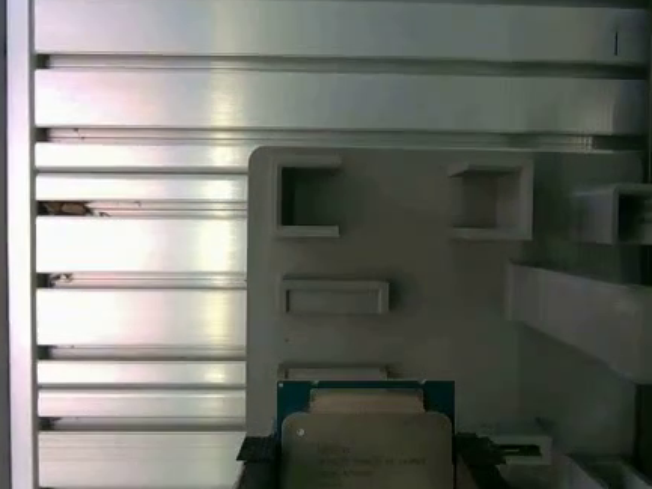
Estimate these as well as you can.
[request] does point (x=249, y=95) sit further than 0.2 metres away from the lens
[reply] Yes
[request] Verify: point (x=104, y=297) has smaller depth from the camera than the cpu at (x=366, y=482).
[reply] No
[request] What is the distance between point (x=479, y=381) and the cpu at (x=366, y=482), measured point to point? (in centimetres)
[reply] They're about 20.0 centimetres apart.
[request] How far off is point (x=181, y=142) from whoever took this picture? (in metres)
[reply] Maybe 0.323 metres.
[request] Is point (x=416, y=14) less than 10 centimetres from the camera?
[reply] No
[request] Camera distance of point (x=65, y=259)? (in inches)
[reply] Around 12.8 inches.
